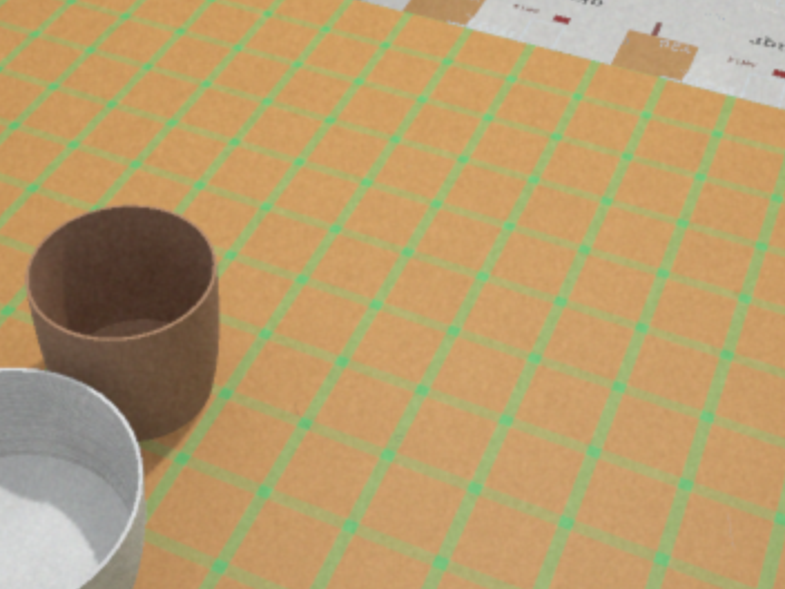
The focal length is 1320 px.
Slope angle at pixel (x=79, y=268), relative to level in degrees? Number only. 88
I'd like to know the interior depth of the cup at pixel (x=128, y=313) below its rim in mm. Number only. 81
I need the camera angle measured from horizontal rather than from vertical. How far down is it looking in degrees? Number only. 46
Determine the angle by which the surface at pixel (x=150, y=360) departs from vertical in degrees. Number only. 1
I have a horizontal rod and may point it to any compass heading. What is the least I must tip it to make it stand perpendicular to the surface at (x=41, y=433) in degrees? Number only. 10
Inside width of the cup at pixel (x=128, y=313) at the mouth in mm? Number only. 91
